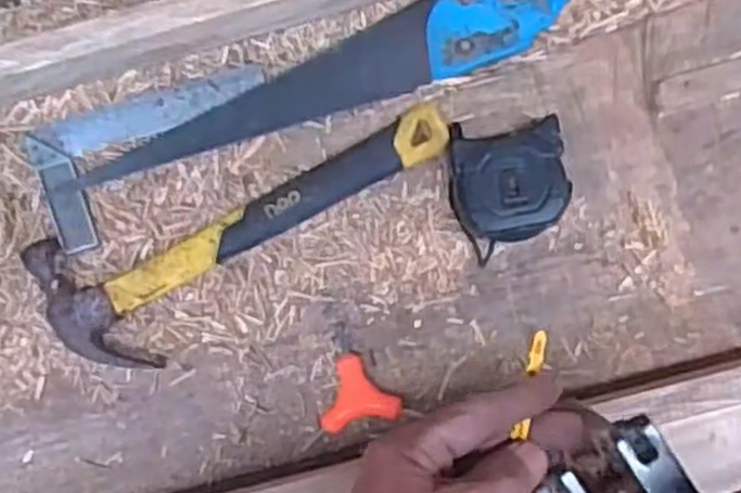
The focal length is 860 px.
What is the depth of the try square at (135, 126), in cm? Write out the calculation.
Opposite edges: (27, 159), (265, 73)
Physical size: about 19.6 cm
Size in the image = sqrt((265 - 27)^2 + (159 - 73)^2) = 253 px
Depth = focal length * physical size / size in the image = 860 * 19.6 / 253 = 66.6 cm
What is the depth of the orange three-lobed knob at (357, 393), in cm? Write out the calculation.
Opposite edges: (325, 412), (403, 412)
Physical size: about 5.9 cm
Size in the image = 403 - 325 = 78 px
Depth = focal length * physical size / size in the image = 860 * 5.9 / 78 = 65.1 cm
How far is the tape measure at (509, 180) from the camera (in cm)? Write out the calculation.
Opposite edges: (553, 114), (481, 266)
Physical size: about 12.5 cm
Size in the image = sqrt((553 - 481)^2 + (266 - 114)^2) = 168 px
Depth = focal length * physical size / size in the image = 860 * 12.5 / 168 = 64.0 cm
